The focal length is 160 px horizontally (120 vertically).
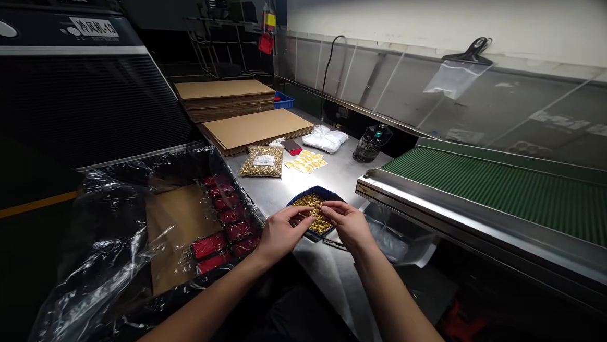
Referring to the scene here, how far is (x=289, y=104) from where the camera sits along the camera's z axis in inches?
45.19

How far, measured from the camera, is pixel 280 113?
100.9 cm

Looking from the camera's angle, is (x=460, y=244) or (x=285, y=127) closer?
(x=460, y=244)

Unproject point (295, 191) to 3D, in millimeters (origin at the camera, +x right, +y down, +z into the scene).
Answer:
(-32, 104, 621)

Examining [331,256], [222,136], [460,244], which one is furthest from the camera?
[222,136]

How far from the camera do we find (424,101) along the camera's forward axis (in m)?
0.587

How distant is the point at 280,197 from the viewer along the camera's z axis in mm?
595

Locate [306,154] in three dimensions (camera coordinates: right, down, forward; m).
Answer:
(0.017, -0.105, 0.775)

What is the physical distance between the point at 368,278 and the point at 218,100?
1.098m

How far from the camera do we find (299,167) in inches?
28.28

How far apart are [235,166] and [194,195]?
0.248 m

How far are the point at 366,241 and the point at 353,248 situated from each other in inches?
1.20

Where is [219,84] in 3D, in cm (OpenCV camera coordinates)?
(-50.4, -69.2, 96.4)

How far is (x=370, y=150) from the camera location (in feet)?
2.386

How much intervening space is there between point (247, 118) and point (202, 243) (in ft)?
2.682

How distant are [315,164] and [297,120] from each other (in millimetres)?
407

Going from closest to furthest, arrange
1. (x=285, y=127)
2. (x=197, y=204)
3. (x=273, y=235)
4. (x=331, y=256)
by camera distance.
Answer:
1. (x=273, y=235)
2. (x=331, y=256)
3. (x=197, y=204)
4. (x=285, y=127)

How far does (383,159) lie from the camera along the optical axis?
79.6 cm

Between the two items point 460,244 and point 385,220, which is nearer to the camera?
point 460,244

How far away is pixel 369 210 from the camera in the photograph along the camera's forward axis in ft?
1.877

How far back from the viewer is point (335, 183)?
2.240 ft

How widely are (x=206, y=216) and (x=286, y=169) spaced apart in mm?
375
